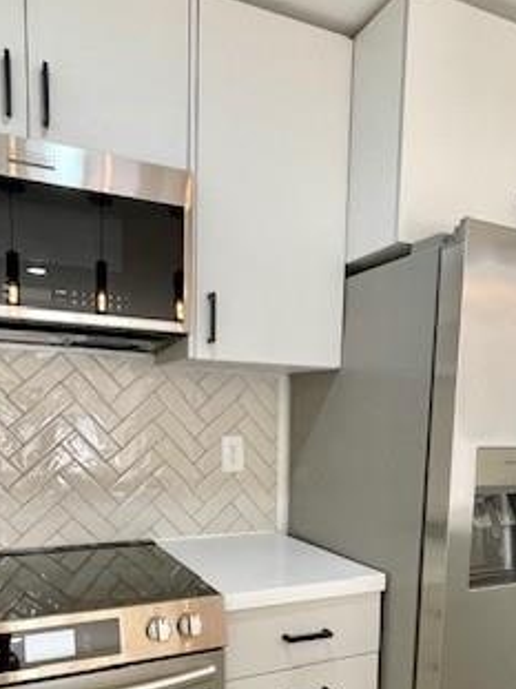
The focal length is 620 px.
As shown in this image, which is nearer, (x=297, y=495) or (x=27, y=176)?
(x=27, y=176)

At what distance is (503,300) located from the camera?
1.48m

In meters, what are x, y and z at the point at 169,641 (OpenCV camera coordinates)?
(-0.19, 0.64, 1.22)

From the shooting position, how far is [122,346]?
1871mm

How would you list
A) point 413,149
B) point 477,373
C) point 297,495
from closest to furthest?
point 477,373 → point 413,149 → point 297,495

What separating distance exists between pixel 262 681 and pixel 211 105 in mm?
1482

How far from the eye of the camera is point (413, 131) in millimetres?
1743

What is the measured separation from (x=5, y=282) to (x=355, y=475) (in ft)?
3.39

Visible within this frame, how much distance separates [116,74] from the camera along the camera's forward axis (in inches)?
65.9

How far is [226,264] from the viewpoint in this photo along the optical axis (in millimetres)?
1754

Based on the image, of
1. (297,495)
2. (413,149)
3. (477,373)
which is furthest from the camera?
(297,495)

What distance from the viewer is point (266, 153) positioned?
6.04 feet

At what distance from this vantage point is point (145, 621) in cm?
121

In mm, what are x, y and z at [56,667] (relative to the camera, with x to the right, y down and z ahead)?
(-401, 639, 1108)

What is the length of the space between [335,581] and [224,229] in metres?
0.98

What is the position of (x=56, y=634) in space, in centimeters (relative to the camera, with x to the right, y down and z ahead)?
(-40, 57, 112)

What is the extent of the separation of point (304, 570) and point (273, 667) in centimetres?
28

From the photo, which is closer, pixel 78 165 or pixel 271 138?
pixel 78 165

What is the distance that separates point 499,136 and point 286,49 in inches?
24.5

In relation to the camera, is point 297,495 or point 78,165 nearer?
point 78,165

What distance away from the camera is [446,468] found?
1406mm

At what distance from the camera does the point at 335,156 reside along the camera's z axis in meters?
1.93

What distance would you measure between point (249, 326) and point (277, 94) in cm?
63
